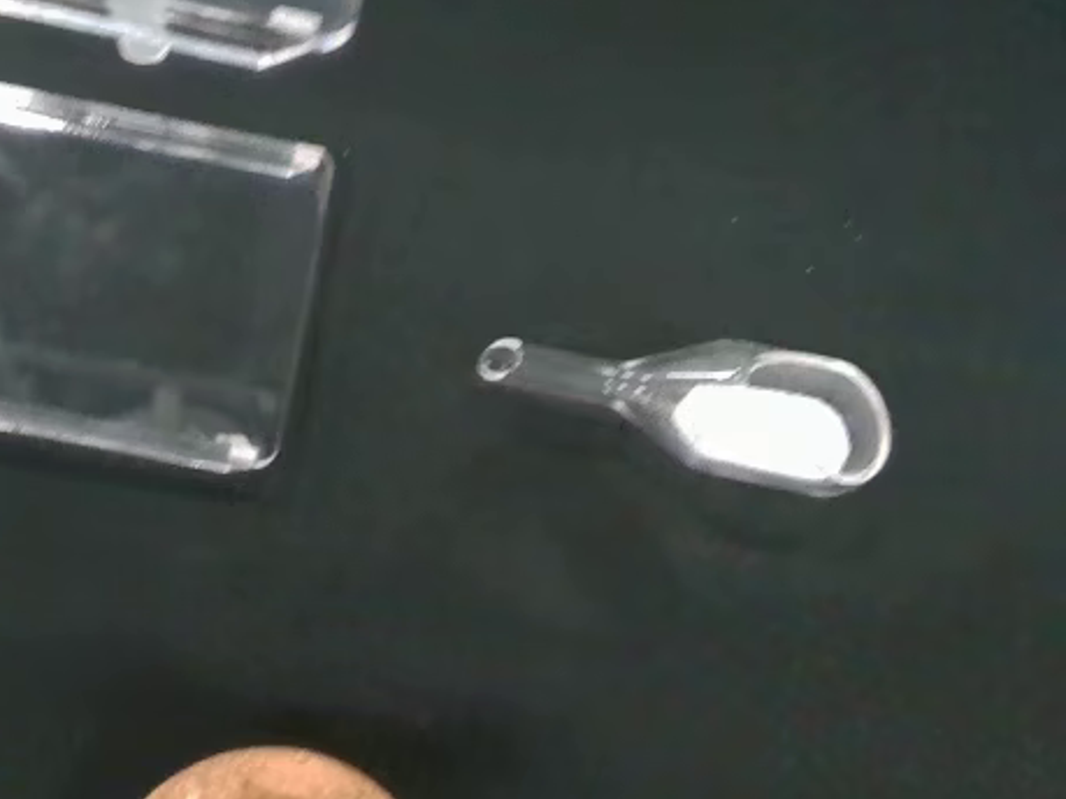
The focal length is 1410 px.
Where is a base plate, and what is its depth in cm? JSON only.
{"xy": [124, 303], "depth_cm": 37.6}
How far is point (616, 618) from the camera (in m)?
0.359
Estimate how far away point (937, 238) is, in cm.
40.8
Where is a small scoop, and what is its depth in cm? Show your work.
Position in the image: (748, 412)
Opposite edges: (478, 362), (889, 439)
Apparent size = √((889 - 478)² + (439 - 362)²) = 418 px
True size ≈ 10.8 cm
Distance = focal length × true size / apparent size = 1410 × 10.8 / 418 = 36.4 cm
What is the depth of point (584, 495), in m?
0.370
